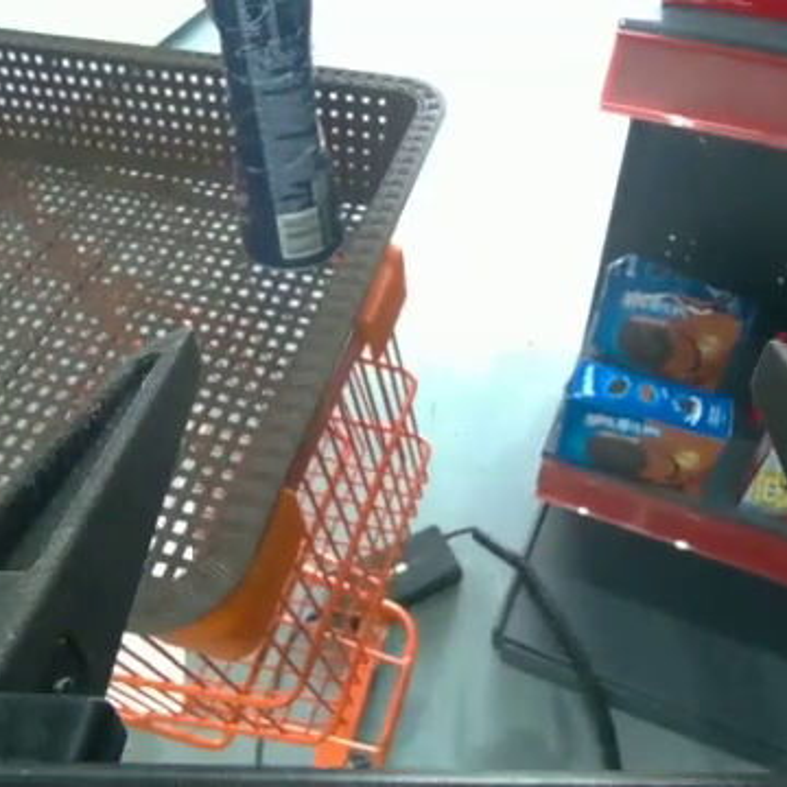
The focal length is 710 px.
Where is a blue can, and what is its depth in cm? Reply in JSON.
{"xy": [291, 221], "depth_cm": 40.1}
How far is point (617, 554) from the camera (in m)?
1.121
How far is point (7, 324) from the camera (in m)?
0.414
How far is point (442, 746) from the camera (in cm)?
100.4
